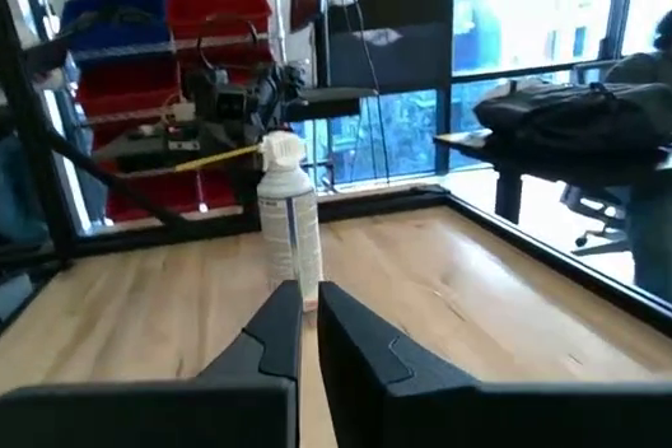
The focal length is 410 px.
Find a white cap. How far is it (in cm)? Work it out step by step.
Position in the image: (281, 145)
Endpoints: (260, 151), (304, 149)
Size in pixels = √((304 − 260)² + (151 − 149)²) = 44 px
True size ≈ 5.0 cm
Depth = focal length × true size / size in pixels = 410 × 5.0 / 44 = 46.6 cm
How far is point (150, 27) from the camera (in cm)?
207.9
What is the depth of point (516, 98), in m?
1.360
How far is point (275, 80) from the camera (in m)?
0.796
